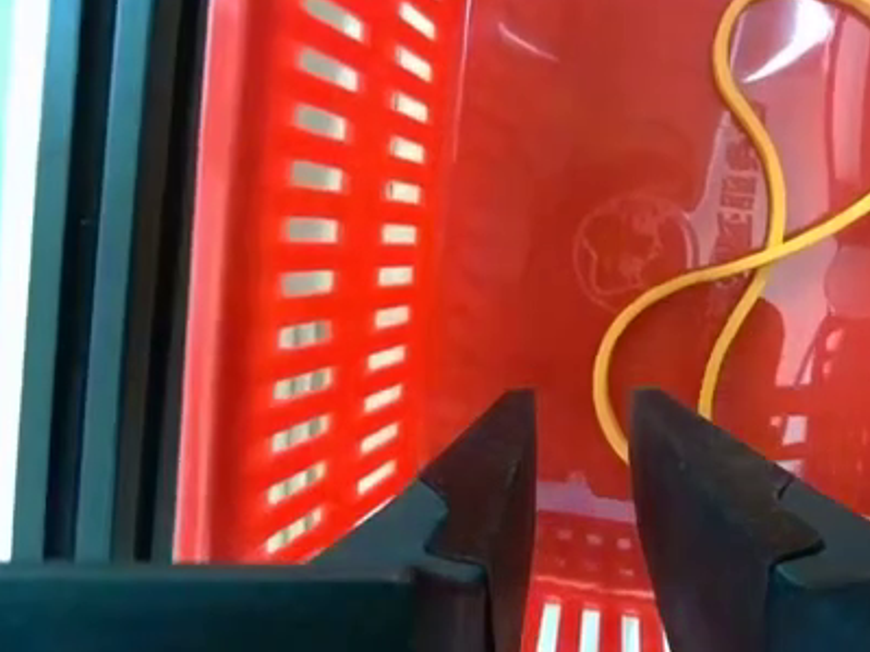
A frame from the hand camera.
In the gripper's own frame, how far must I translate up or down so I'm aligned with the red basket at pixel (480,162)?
3.5 cm up
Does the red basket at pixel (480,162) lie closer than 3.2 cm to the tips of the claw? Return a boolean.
false
